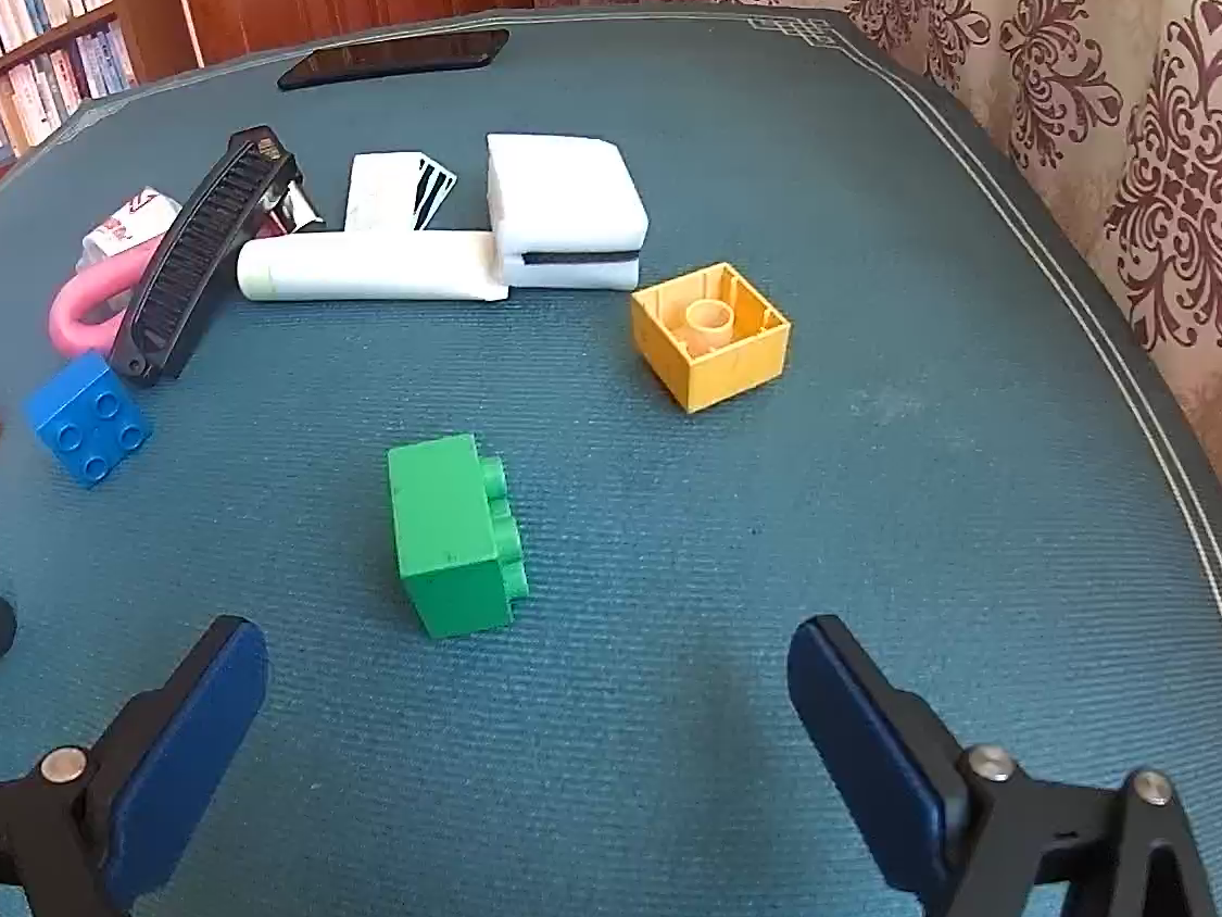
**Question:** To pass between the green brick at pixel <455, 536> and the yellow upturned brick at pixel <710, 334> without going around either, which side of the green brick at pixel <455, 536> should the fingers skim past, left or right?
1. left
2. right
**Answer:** 2. right

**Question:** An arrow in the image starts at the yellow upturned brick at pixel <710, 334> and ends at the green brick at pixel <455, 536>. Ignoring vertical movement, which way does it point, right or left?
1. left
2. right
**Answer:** 1. left

